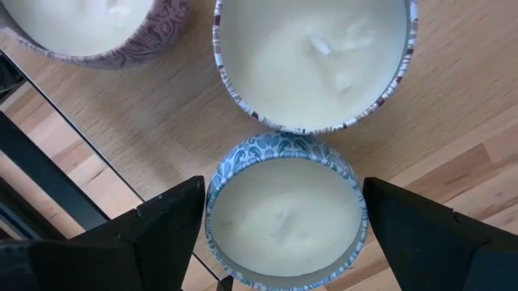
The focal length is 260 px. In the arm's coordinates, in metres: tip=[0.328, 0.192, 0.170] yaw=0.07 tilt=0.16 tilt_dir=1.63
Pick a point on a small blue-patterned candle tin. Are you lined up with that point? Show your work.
Small blue-patterned candle tin: at (282, 212)
Where the gripper would land: (285, 193)
Offset right in the image ≈ -0.002 m
Offset up in the image ≈ -0.002 m
Image right, in the arm's axes = (cos(yaw), sin(yaw)) = (cos(0.07), sin(0.07)) = (0.998, 0.070)
Image up, in the arm's axes = (-sin(yaw), cos(yaw)) = (-0.070, 0.998)
Move = offset right × image right + offset up × image up = -0.002 × (0.998, 0.070) + (-0.002) × (-0.070, 0.998) = (-0.002, -0.002) m
New position = tip + move = (0.328, 0.192) + (-0.002, -0.002) = (0.326, 0.190) m
Distance to move = √((-0.002)² + (-0.002)²) = 0.003 m
Lined up (within 0.02 m)? 0.003 < 0.02, so yes
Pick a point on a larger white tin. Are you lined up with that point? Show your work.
Larger white tin: at (314, 60)
Where the gripper would land: (285, 193)
Offset right in the image ≈ 0.008 m
Offset up in the image ≈ 0.052 m
Image right, in the arm's axes = (cos(yaw), sin(yaw)) = (cos(0.07), sin(0.07)) = (0.998, 0.070)
Image up, in the arm's axes = (-sin(yaw), cos(yaw)) = (-0.070, 0.998)
Move = offset right × image right + offset up × image up = 0.008 × (0.998, 0.070) + 0.052 × (-0.070, 0.998) = (0.004, 0.052) m
New position = tip + move = (0.328, 0.192) + (0.004, 0.052) = (0.332, 0.244) m
Distance to move = √(0.004² + 0.052²) = 0.052 m
Lined up (within 0.02 m)? 0.052 ≥ 0.02, so no
